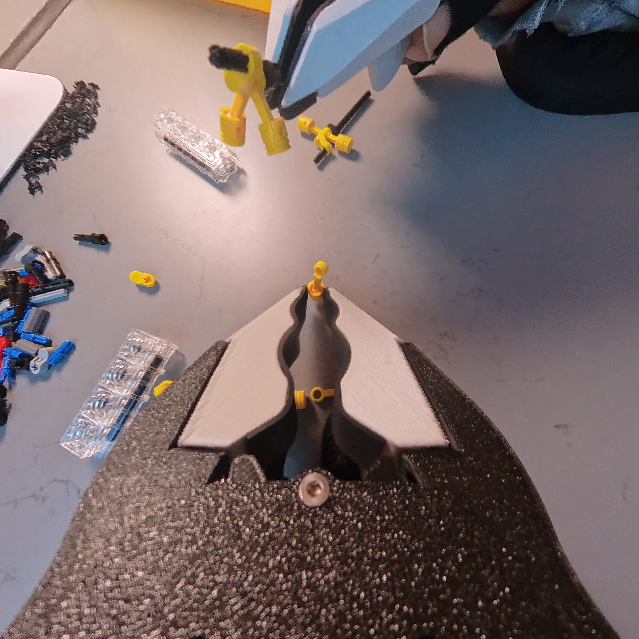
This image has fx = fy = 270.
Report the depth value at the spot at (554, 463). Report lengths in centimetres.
12.7 cm
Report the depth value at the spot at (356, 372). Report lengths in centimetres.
8.4 cm
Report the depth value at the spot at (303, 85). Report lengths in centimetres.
9.8 cm
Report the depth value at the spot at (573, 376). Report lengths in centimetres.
13.8 cm
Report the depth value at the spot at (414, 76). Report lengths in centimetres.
20.8 cm
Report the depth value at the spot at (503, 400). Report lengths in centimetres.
13.8 cm
